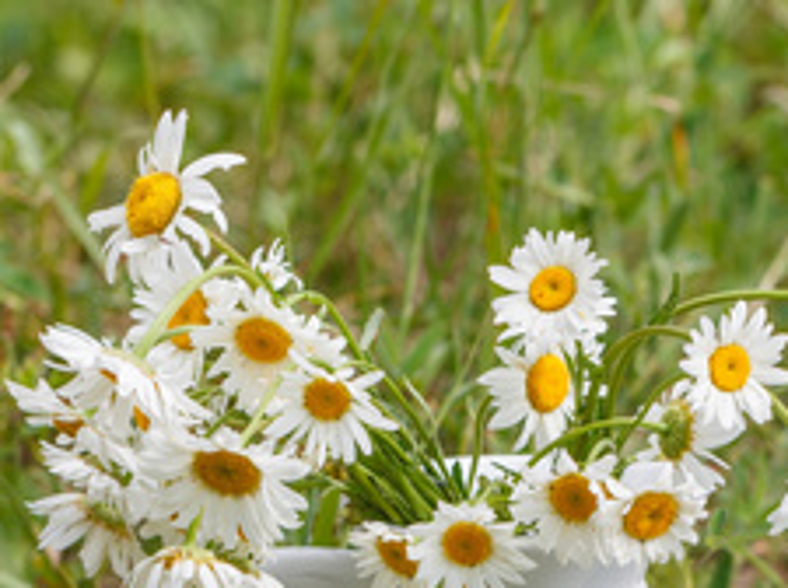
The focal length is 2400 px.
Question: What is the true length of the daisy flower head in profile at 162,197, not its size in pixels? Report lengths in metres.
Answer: 0.054 metres

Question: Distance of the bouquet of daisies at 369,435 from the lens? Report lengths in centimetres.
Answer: 86.1 centimetres

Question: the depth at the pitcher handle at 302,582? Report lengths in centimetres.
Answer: 89.2 centimetres

